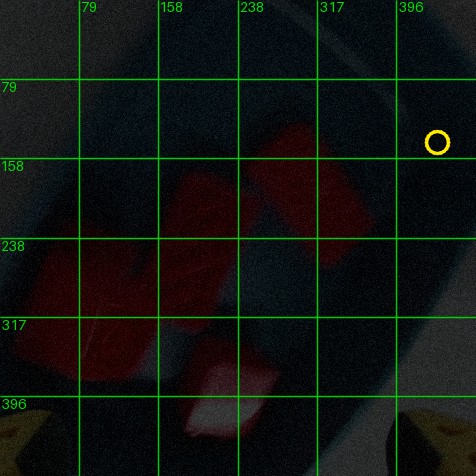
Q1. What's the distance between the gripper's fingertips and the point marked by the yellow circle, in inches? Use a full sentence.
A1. Right now, the point marked by the yellow circle is 7.5 inches from the gripper tips.

